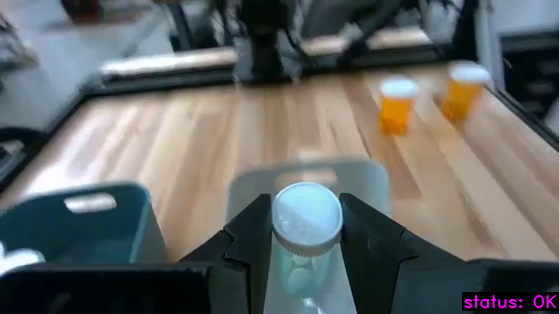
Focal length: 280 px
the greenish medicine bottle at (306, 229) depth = 9 cm
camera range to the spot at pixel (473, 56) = 51 cm
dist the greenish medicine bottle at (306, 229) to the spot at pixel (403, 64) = 54 cm
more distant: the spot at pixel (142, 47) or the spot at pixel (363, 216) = the spot at pixel (142, 47)
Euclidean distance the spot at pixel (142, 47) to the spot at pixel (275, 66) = 326 cm
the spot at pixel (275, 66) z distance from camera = 54 cm
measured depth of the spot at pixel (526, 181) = 32 cm
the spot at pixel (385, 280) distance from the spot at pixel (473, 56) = 60 cm
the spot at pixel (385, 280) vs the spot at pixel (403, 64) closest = the spot at pixel (385, 280)
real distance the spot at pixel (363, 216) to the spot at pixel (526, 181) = 35 cm
